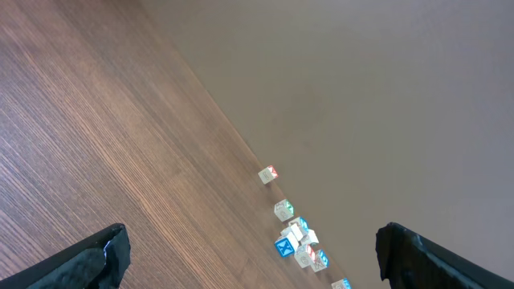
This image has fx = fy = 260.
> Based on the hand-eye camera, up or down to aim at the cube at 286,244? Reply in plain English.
In the picture, down.
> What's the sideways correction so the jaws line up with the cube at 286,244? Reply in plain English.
Roughly 2.0 in to the right.
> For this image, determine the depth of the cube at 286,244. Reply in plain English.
About 18.4 in.
